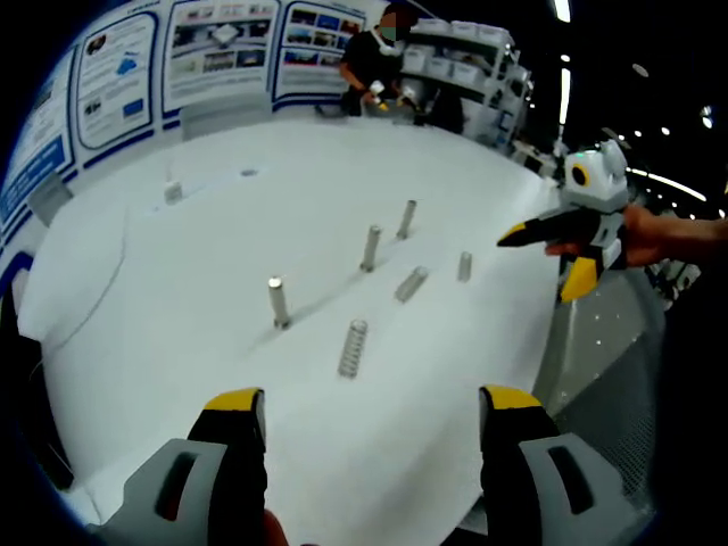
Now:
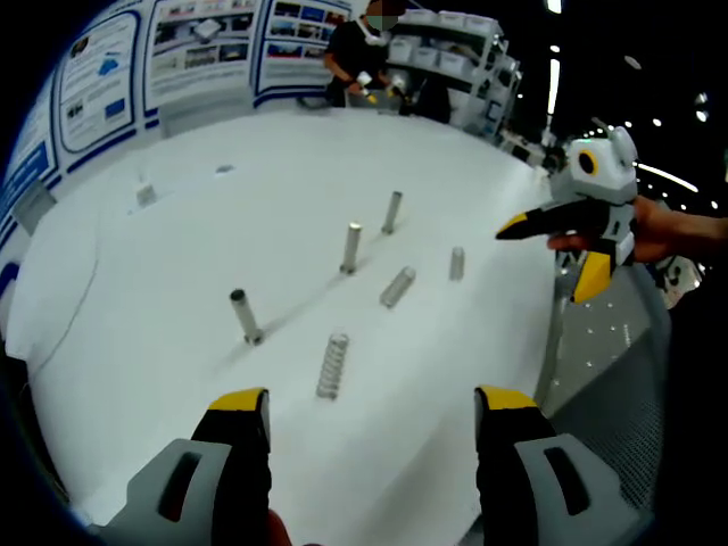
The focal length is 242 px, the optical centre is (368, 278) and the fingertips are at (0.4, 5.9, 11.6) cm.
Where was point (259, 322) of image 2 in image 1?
[289, 308]
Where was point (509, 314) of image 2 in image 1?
[511, 313]
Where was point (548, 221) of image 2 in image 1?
[545, 229]
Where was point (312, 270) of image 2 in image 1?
[333, 267]
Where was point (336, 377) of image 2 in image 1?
[356, 359]
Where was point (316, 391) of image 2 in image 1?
[338, 370]
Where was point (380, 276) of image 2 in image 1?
[395, 275]
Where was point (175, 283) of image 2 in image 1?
[206, 273]
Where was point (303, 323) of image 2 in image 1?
[327, 312]
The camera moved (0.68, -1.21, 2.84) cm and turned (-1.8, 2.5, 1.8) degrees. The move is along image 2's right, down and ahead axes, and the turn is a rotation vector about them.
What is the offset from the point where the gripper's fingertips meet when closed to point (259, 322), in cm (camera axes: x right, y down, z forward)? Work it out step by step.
Same point in image 1: (289, 308)
Lens distortion: too large to triangulate
Depth by eye: about 19.3 cm
Right of the camera: about -9.4 cm
Down from the camera: about 3.8 cm
Offset = (right, down, depth) - fingertips = (-9.4, 3.8, 19.3) - (0.4, 5.9, 11.6) = (-9.8, -2.1, 7.7) cm
Between the fingers? no
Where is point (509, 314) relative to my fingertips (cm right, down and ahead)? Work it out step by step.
Same point in image 1: (511, 313)
Lens distortion: noticeable, but triangulation still works here
With the camera's turn undone = (511, 313) rotated by (1.8, -2.5, -1.8) degrees = (497, 300)
Shift in y = 300 - 314 = -14 px
Pixels from centre = 300 - 278 = 22 px
Depth = (focal length * move down - pixels from centre * move ahead) / shift = (242 * (-1.21) - 22 * 2.84) / (-14) = (-292.82 - 62.48) / (-14) = -355.3 / (-14) = 25.4 cm
Right of the camera: about 17.0 cm
Down from the camera: about 4.3 cm
Offset = (right, down, depth) - fingertips = (17.0, 4.3, 25.4) - (0.4, 5.9, 11.6) = (16.6, -1.6, 13.8) cm
Between the fingers? no
